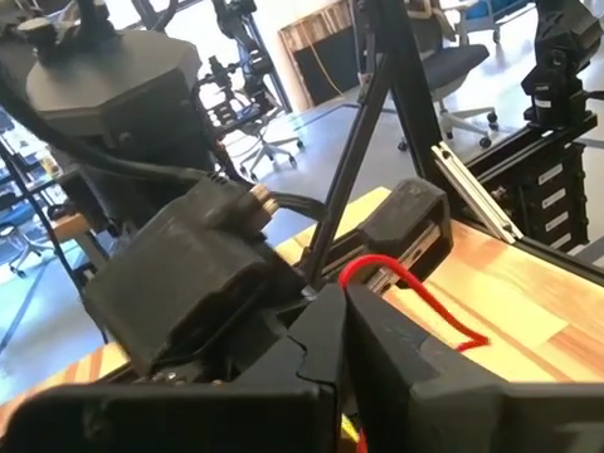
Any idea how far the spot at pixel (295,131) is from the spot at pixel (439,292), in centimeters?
404.3cm
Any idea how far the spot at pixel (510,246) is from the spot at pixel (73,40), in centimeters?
45.7cm
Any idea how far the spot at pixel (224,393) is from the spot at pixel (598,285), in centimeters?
44.1cm
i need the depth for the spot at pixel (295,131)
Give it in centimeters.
433.9cm
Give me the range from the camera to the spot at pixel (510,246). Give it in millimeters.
465mm
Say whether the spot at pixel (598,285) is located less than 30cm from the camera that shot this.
no
